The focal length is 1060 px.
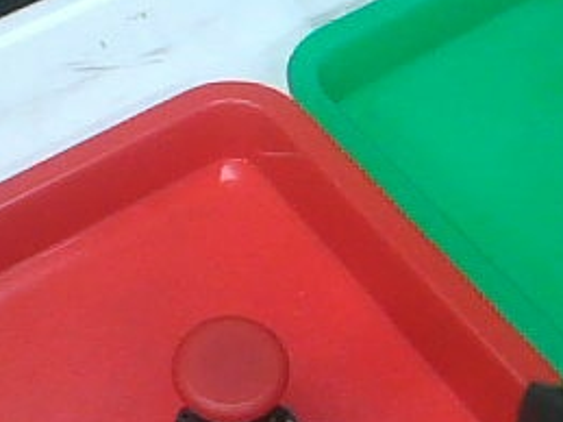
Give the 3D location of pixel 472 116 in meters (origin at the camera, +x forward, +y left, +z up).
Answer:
(0.508, -0.089, 0.044)

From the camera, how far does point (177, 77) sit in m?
0.53

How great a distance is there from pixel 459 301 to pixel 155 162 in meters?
0.15

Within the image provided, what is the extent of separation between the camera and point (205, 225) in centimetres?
46.8

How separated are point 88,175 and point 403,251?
0.450 ft

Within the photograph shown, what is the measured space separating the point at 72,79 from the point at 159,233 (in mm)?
110

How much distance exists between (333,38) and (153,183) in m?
0.11

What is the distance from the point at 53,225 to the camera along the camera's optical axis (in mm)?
453

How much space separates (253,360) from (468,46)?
256 mm

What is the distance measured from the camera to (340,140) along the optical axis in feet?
1.52

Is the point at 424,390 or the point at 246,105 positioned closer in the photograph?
the point at 424,390

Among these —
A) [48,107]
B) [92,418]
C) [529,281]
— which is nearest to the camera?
[92,418]

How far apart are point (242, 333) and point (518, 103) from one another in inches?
8.92

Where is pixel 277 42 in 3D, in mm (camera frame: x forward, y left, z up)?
(542, 2, 86)

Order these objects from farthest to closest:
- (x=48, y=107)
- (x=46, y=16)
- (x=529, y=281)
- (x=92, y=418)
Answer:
(x=46, y=16) → (x=48, y=107) → (x=529, y=281) → (x=92, y=418)

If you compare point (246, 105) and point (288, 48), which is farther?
point (288, 48)

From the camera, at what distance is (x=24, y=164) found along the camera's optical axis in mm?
491

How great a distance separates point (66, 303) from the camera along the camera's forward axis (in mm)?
442

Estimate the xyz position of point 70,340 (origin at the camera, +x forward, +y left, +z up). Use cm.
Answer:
(43.1, 8.6, -5.3)

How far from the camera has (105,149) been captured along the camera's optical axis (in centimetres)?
45.6

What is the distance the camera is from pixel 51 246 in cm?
45.7

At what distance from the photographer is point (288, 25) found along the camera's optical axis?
550 millimetres

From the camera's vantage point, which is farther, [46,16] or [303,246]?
[46,16]
